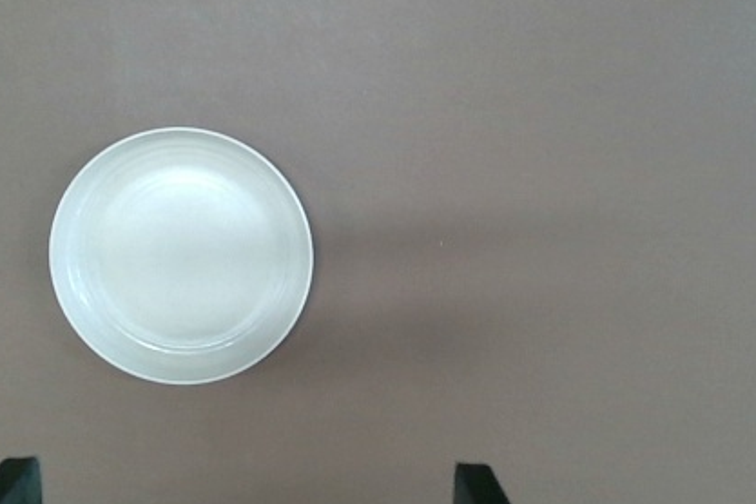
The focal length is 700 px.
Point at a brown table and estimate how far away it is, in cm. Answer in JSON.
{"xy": [584, 57], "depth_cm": 53.5}
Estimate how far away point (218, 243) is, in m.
0.549
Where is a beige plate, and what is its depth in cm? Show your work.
Position in the image: (180, 256)
Edge pixels: (49, 256), (312, 256)
Apparent size = 312 - 49 = 263 px
Real size ≈ 19.8 cm
Depth = focal length · real size / apparent size = 700 · 19.8 / 263 = 52.7 cm
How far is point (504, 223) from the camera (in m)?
0.553
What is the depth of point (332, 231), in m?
0.553
